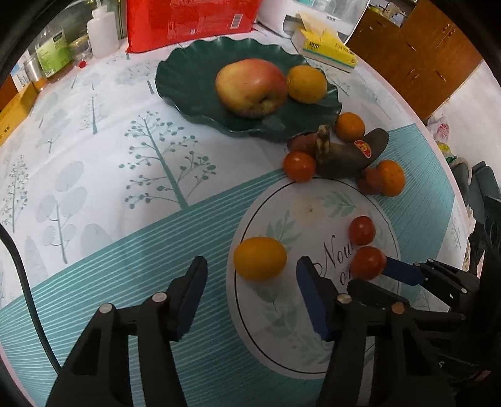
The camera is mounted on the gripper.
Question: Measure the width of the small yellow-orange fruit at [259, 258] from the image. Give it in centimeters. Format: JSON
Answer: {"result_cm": 3.7}

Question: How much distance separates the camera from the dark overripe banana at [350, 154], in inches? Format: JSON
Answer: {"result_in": 6.2}

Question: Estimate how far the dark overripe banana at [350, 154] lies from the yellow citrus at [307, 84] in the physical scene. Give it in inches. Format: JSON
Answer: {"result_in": 3.9}

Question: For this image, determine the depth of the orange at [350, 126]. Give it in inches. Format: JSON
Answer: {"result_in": 7.3}

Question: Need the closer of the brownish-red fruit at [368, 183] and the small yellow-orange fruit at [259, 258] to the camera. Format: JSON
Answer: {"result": "small yellow-orange fruit"}

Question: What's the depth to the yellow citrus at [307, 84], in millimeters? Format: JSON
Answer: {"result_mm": 179}

